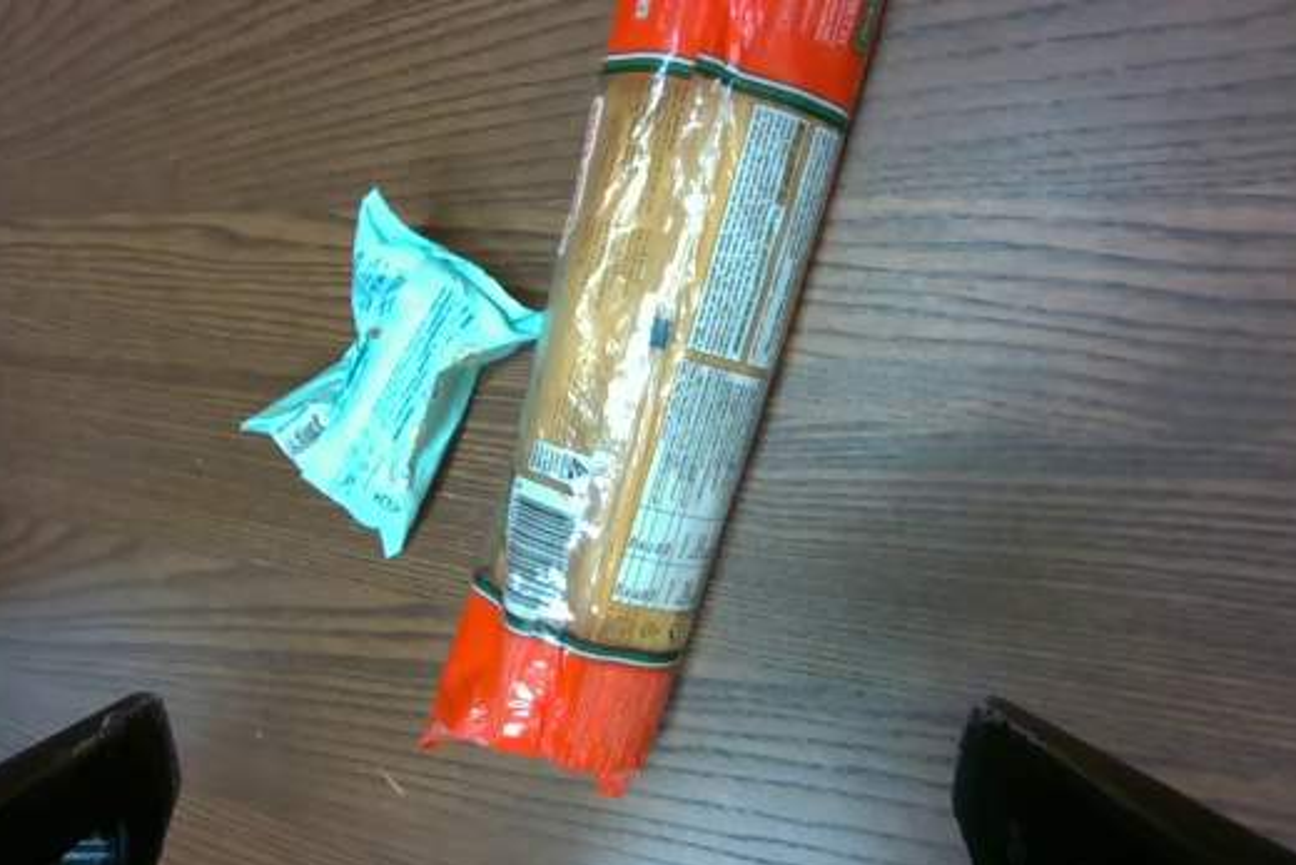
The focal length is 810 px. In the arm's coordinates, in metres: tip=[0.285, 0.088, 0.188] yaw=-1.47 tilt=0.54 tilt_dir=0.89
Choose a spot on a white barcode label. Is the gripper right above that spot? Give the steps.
White barcode label: at (544, 522)
Going straight down, the gripper lands at: (790, 516)
Gap right in the image ≈ -0.070 m
Gap up in the image ≈ 0.000 m
Image right, in the arm's axes = (cos(yaw), sin(yaw)) = (cos(-1.47), sin(-1.47)) = (0.101, -0.995)
Image up, in the arm's axes = (-sin(yaw), cos(yaw)) = (0.995, 0.101)
Move = gap right × image right + gap up × image up = -0.070 × (0.101, -0.995) + 0.000 × (0.995, 0.101) = (-0.007, 0.070) m
New position = tip + move = (0.285, 0.088) + (-0.007, 0.070) = (0.278, 0.158) m
Length of the move = √((-0.007)² + 0.070²) = 0.070 m
Lined up (within 0.02 m)? 0.070 ≥ 0.02, so no
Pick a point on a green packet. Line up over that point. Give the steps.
Green packet: at (365, 422)
Going straight down, the gripper lands at: (790, 516)
Gap right in the image ≈ -0.155 m
Gap up in the image ≈ 0.031 m
Image right, in the arm's axes = (cos(yaw), sin(yaw)) = (cos(-1.47), sin(-1.47)) = (0.101, -0.995)
Image up, in the arm's axes = (-sin(yaw), cos(yaw)) = (0.995, 0.101)
Move = gap right × image right + gap up × image up = -0.155 × (0.101, -0.995) + 0.031 × (0.995, 0.101) = (0.015, 0.157) m
New position = tip + move = (0.285, 0.088) + (0.015, 0.157) = (0.300, 0.245) m
Length of the move = √(0.015² + 0.157²) = 0.158 m
Lined up already (within 0.02 m)? 0.158 ≥ 0.02, so no
